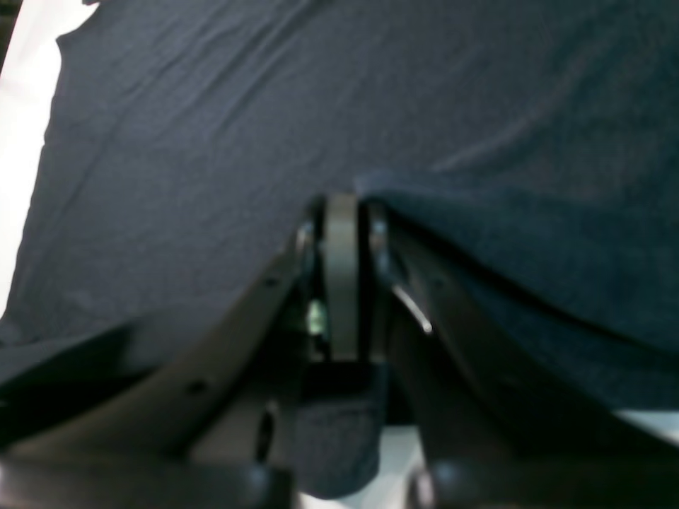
<question>Hey, which is nearer the camera, the spot at <615, 43> or the spot at <205, 246>? Return JSON.</question>
<answer>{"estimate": "spot at <615, 43>"}</answer>
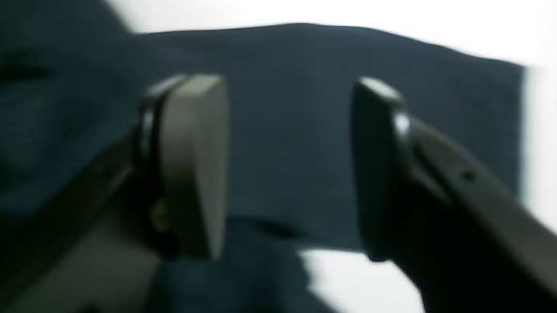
<question>Hey, which is nearer the camera, the spot at <34, 250> or the spot at <283, 123>? Return JSON.</question>
<answer>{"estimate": "spot at <34, 250>"}</answer>
